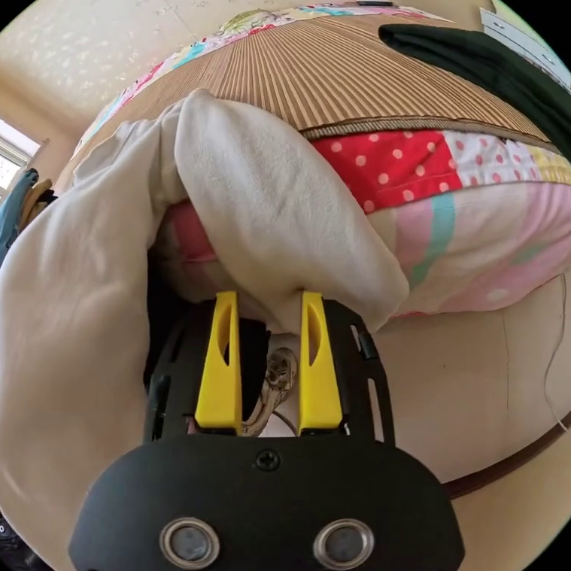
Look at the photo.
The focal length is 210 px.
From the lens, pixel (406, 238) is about 143 millimetres away.
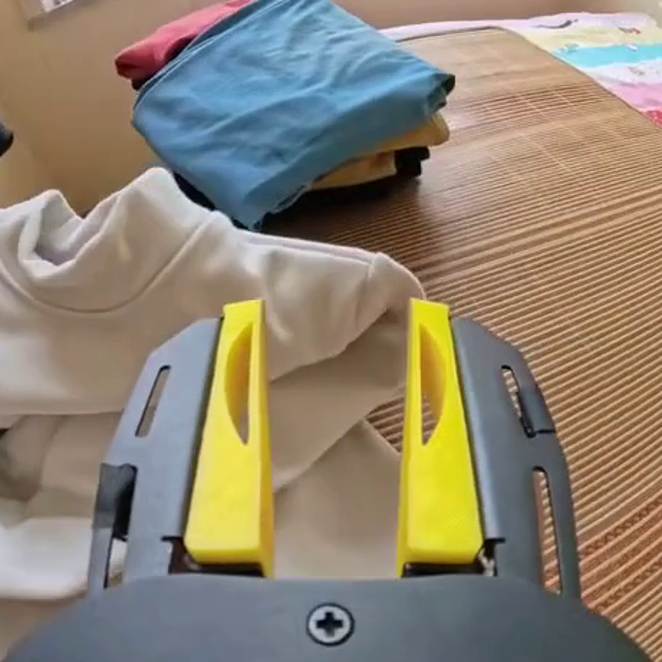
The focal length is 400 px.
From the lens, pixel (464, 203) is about 492 millimetres away.
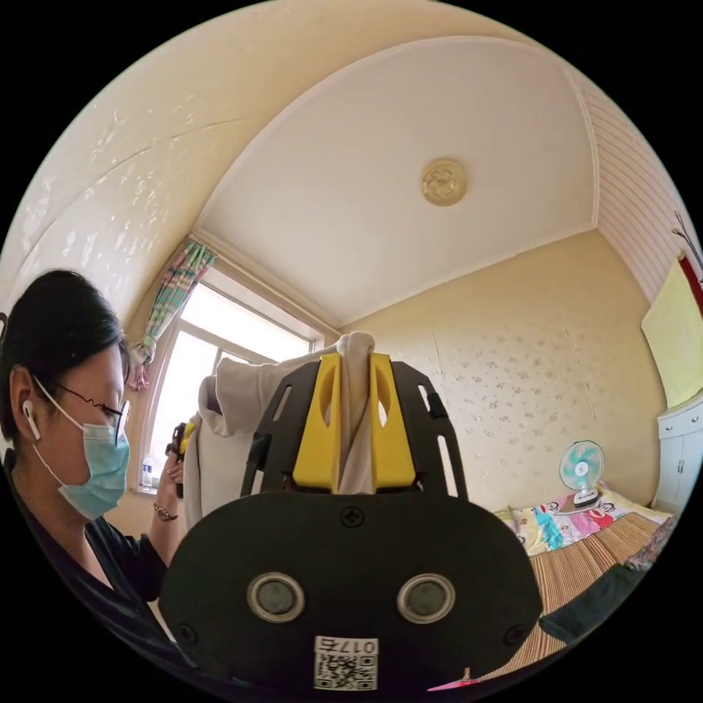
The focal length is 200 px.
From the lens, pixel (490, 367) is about 1712 millimetres away.
